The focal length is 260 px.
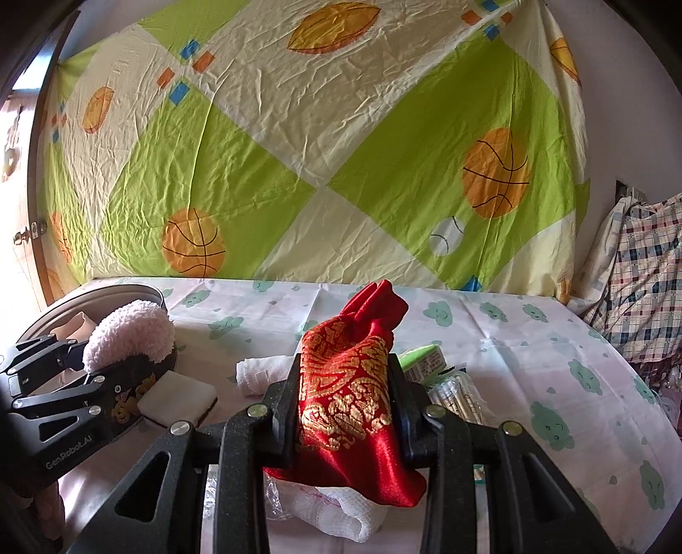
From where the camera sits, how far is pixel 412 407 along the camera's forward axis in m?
0.080

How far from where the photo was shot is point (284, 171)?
0.367 meters

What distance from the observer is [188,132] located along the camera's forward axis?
12.92 inches

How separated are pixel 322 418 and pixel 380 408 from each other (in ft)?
0.063

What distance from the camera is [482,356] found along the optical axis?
0.271 metres

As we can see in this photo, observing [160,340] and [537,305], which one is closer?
[160,340]

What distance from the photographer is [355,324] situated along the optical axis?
0.130 m

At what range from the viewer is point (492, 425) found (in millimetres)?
158

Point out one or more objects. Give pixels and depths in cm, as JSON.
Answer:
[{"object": "cloud-print tablecloth", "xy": [533, 348], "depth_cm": 27.5}, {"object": "pink mitt", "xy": [128, 336], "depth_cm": 11.9}, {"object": "green packet", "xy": [422, 360], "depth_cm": 20.1}, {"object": "white sponge block", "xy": [179, 397], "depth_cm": 17.1}]

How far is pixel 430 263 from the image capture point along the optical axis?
1.426 ft

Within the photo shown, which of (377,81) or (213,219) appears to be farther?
(213,219)

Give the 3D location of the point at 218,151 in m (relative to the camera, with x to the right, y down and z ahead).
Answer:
(-0.206, -0.231, 0.346)

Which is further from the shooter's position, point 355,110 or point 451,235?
point 451,235

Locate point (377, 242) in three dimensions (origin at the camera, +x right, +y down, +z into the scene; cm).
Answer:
(5.5, -8.6, 43.4)

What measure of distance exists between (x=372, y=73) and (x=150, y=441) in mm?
524

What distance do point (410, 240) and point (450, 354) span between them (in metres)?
0.216

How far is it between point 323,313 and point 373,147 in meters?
0.260

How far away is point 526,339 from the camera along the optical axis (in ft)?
0.966
